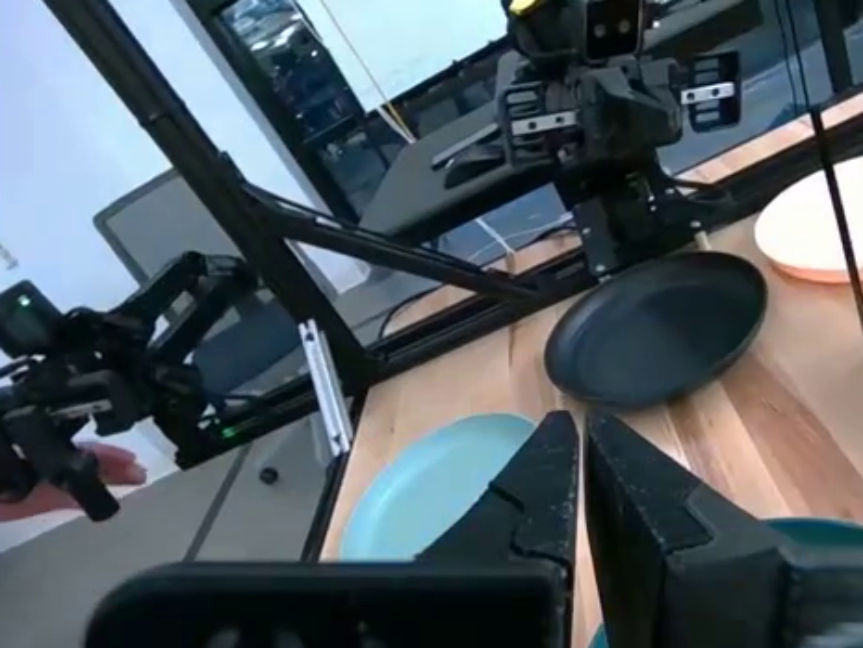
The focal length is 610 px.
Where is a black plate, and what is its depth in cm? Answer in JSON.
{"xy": [659, 329], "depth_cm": 54.0}
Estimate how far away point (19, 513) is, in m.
0.59
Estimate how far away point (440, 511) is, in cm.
48.6
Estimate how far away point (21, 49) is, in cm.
241.9
